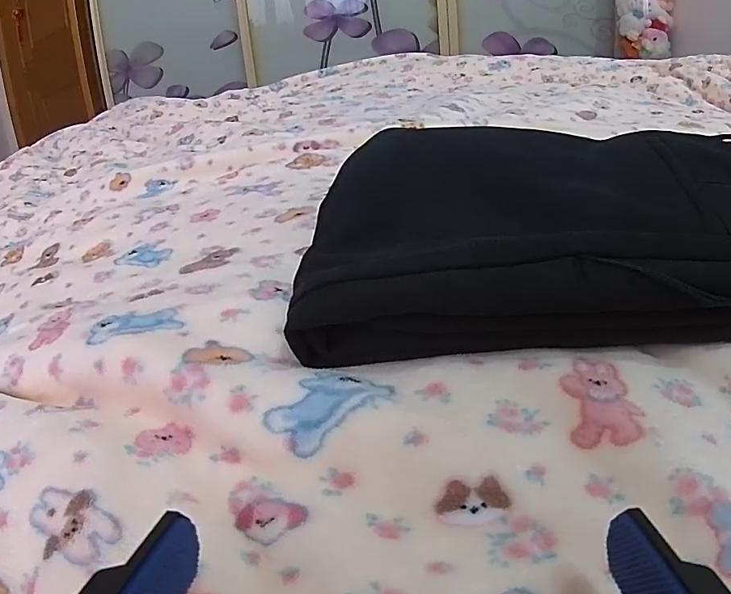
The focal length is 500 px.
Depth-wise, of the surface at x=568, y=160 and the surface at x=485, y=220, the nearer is the surface at x=485, y=220.
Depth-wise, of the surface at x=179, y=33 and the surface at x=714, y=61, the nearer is the surface at x=714, y=61.
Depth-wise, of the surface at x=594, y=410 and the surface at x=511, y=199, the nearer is the surface at x=594, y=410.
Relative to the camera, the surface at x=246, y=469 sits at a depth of 6.5 inches.
